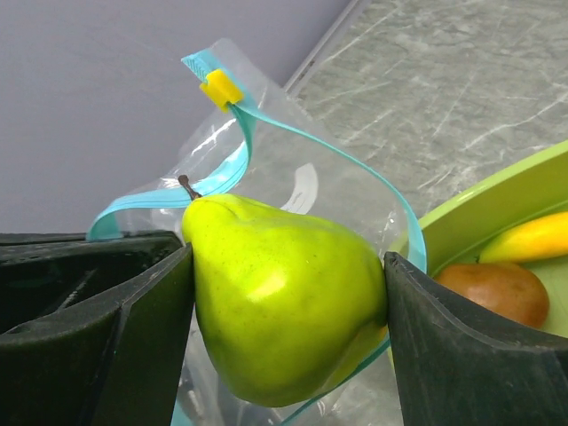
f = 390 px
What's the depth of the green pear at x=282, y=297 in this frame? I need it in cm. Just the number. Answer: 11.0
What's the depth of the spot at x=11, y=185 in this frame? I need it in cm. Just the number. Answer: 41.1
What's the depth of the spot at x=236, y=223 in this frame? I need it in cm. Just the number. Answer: 13.5
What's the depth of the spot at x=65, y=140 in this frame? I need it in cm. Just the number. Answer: 42.3
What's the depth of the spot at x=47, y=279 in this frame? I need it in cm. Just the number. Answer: 14.6
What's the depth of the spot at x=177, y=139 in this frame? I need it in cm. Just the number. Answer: 50.3
